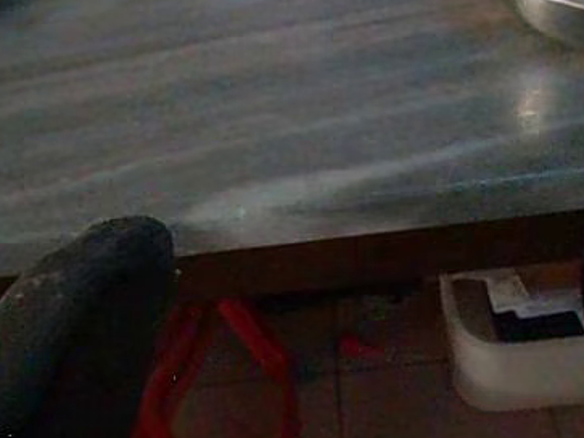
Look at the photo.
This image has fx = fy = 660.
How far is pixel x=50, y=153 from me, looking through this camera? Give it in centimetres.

I'd estimate 20.1 cm.

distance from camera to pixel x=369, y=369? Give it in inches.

The camera is 35.9 in from pixel x=369, y=369.

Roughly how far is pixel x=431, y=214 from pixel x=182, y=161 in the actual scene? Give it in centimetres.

About 7.2 cm apart.

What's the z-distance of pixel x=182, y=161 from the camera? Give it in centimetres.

Roughly 19.0 cm.

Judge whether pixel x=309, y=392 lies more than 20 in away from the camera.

Yes.

